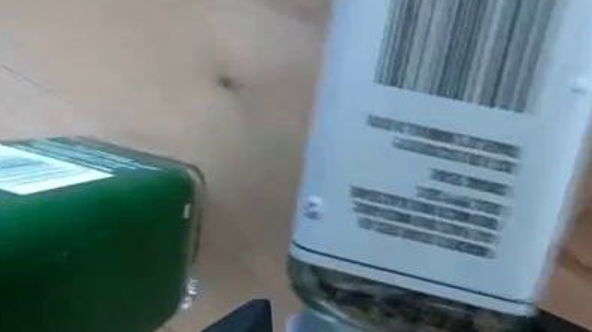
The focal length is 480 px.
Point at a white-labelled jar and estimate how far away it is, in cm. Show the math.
Position in the image: (455, 161)
Endpoints: (306, 145), (566, 227)
Span in pixels = sqrt((566 - 306)^2 + (227 - 145)^2) = 273 px
Actual span: about 4.4 cm
Distance = focal length * actual span / span in pixels = 480 * 4.4 / 273 = 7.7 cm
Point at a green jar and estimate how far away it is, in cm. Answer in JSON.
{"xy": [8, 273], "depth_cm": 7.0}
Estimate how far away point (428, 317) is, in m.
0.080
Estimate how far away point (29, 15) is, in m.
0.124
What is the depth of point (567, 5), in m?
0.065
